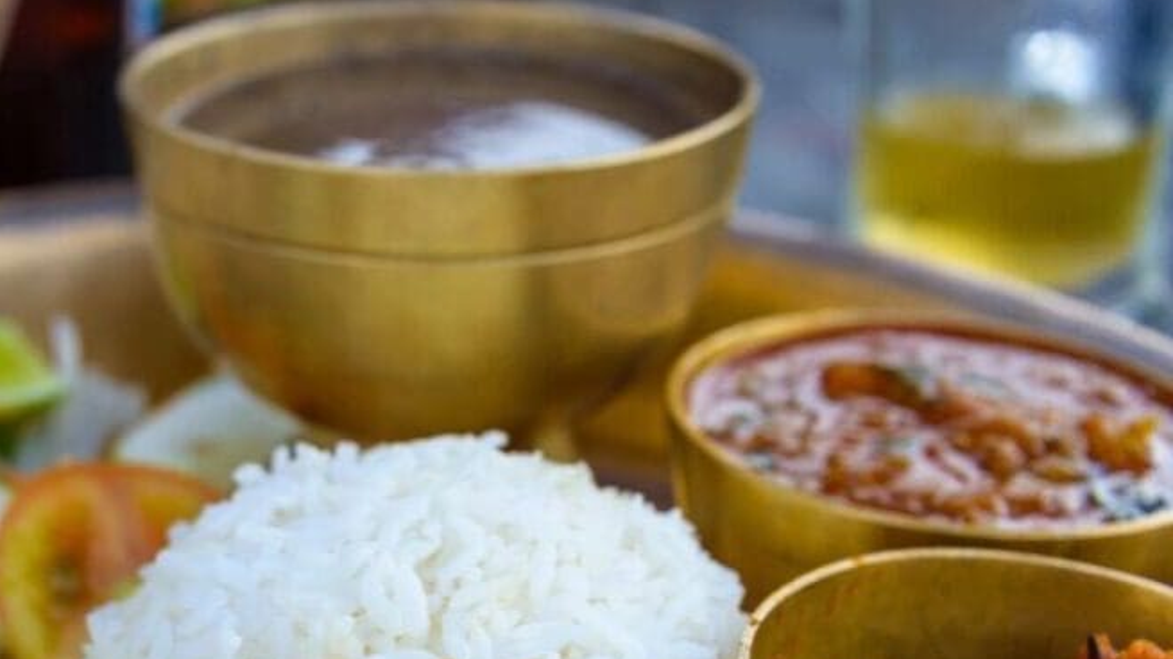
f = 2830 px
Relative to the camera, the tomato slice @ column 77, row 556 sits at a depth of 0.505 m.
